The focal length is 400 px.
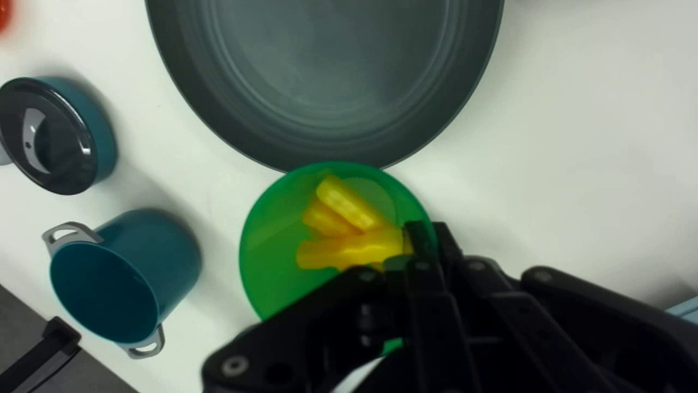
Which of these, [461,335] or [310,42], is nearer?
[461,335]

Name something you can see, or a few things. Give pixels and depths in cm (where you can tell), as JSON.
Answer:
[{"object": "green cup", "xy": [272, 239]}, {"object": "grey plate", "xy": [338, 66], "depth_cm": 31.2}, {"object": "lidded dish", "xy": [55, 131], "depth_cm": 36.4}]

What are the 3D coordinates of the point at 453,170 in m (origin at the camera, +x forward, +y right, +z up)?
(0.329, 0.085, 0.022)

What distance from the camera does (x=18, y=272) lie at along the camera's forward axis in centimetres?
50.9

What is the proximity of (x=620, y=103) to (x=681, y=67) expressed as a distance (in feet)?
0.127

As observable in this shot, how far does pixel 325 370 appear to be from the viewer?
10.4 cm

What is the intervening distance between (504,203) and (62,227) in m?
0.363

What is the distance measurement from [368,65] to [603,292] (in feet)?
0.785

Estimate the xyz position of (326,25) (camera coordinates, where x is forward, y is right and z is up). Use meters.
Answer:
(0.303, -0.018, 0.130)

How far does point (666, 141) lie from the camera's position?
0.285 m

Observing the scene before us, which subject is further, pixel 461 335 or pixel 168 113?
pixel 168 113

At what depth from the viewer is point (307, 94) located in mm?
326

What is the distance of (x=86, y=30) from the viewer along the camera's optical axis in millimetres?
351

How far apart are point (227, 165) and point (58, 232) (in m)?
0.243

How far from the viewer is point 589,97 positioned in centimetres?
28.5

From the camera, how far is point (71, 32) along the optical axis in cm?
35.5

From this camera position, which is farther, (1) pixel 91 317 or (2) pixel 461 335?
(1) pixel 91 317

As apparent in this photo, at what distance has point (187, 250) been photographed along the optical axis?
0.408 meters
